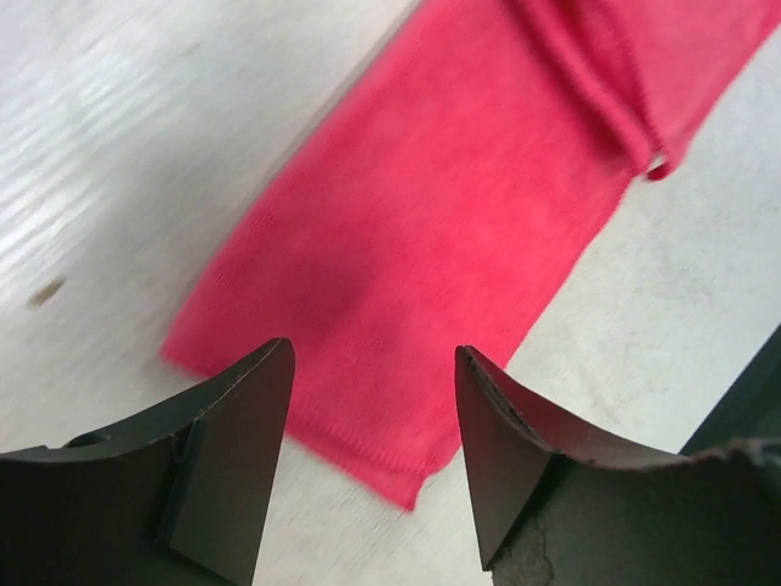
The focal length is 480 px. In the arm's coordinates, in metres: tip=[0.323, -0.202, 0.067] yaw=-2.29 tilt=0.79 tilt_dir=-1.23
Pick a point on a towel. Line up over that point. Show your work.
Towel: pixel (427, 222)
Where the gripper would land: (322, 317)
Error right in the image ≈ 0.046 m
Error up in the image ≈ 0.037 m
Image right, in the arm's axes = (cos(yaw), sin(yaw)) = (cos(-2.29), sin(-2.29)) = (-0.659, -0.752)
Image up, in the arm's axes = (-sin(yaw), cos(yaw)) = (0.752, -0.659)
Move = error right × image right + error up × image up = 0.046 × (-0.659, -0.752) + 0.037 × (0.752, -0.659) = (-0.002, -0.059) m
Target = tip + move = (0.323, -0.202) + (-0.002, -0.059) = (0.321, -0.261) m
Length of the move = √((-0.002)² + (-0.059)²) = 0.059 m
Lined up to begin with (within 0.02 m)? 0.059 ≥ 0.02, so no
